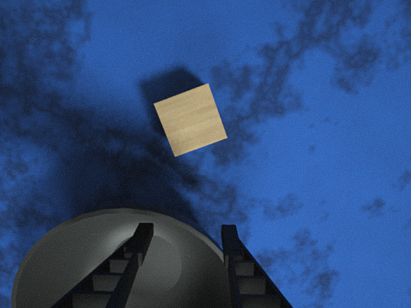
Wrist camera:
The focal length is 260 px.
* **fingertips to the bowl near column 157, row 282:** 9cm
